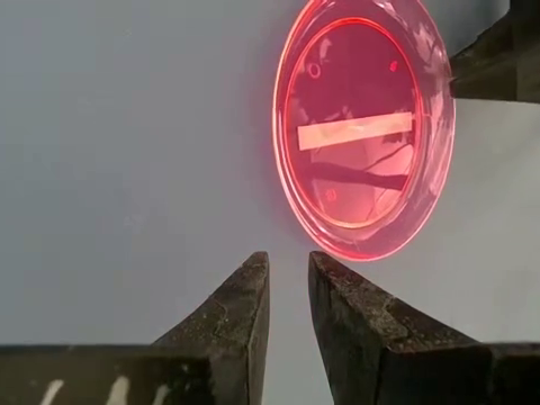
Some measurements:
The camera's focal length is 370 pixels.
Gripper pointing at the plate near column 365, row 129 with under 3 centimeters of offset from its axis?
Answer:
Nope
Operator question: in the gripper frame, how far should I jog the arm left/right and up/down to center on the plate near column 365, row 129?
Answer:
Right 5.1 centimeters / up 2.4 centimeters
